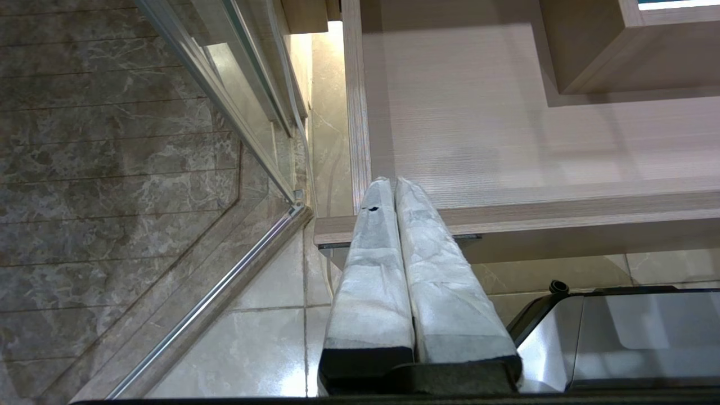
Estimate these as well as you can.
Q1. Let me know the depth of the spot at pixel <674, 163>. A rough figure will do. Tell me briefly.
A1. From the lens, the spot at pixel <674, 163> is about 41 cm away.

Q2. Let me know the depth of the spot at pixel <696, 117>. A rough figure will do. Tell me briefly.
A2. From the lens, the spot at pixel <696, 117> is about 43 cm away.

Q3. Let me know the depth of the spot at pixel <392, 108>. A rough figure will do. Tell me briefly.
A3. From the lens, the spot at pixel <392, 108> is about 43 cm away.

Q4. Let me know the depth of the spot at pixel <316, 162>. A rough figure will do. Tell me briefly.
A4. From the lens, the spot at pixel <316, 162> is about 67 cm away.

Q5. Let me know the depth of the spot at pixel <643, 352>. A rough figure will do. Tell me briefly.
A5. From the lens, the spot at pixel <643, 352> is about 38 cm away.

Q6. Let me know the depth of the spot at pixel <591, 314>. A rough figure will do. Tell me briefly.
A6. From the lens, the spot at pixel <591, 314> is about 38 cm away.

